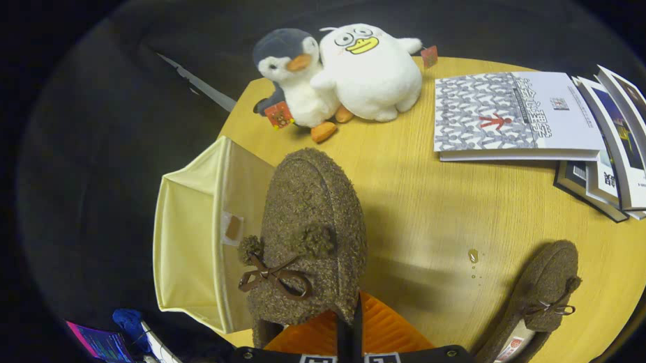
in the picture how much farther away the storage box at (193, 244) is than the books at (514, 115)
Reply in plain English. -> Just about 13.5 cm.
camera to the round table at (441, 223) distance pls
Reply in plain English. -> 27.2 cm, roughly.
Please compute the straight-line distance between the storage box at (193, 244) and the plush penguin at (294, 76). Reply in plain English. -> 35.6 cm or so.
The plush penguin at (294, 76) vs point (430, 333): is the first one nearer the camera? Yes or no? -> no
